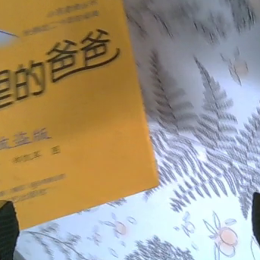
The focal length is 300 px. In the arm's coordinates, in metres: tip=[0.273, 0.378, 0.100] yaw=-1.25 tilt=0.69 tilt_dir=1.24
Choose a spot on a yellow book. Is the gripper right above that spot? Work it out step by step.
Yellow book: at (17, 93)
Where the gripper would land: (224, 152)
Offset right in the picture ≈ -0.061 m
Offset up in the picture ≈ 0.037 m
Picture right, in the arm's axes = (cos(yaw), sin(yaw)) = (cos(-1.25), sin(-1.25)) = (0.315, -0.949)
Picture up, in the arm's axes = (-sin(yaw), cos(yaw)) = (0.949, 0.315)
Move = offset right × picture right + offset up × picture up = -0.061 × (0.315, -0.949) + 0.037 × (0.949, 0.315) = (0.016, 0.070) m
Target = tip + move = (0.273, 0.378) + (0.016, 0.070) = (0.289, 0.448) m
Length of the move = √(0.016² + 0.070²) = 0.072 m
Lined up (within 0.02 m)? 0.072 ≥ 0.02, so no
